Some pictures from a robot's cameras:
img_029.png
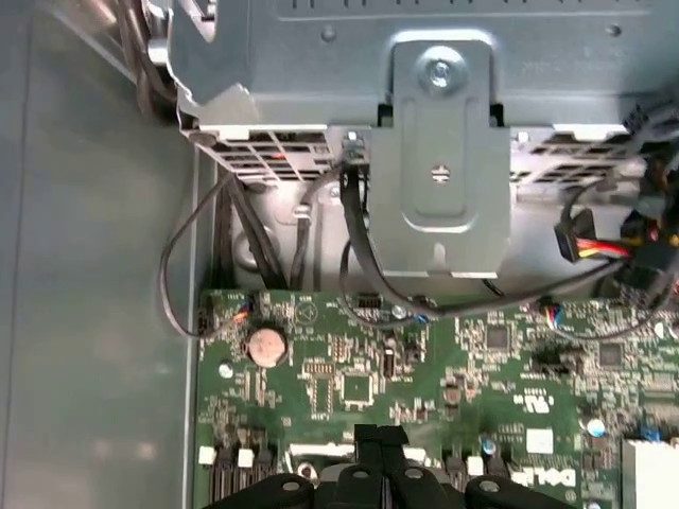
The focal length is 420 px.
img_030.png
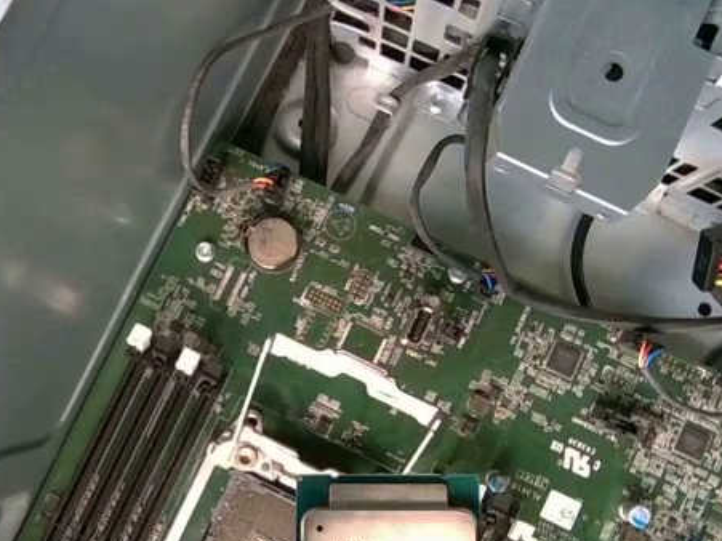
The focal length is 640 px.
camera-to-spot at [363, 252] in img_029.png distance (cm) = 15.4
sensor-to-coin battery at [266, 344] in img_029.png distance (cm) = 22.4
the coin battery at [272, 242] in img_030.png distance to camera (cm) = 24.7
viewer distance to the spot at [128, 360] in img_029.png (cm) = 17.1
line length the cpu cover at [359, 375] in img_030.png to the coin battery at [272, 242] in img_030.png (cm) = 6.2
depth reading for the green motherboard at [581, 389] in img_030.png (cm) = 24.7
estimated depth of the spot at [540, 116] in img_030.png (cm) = 17.6
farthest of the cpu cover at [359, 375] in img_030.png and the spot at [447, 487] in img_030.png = cpu cover at [359, 375] in img_030.png
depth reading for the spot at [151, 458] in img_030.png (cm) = 23.7
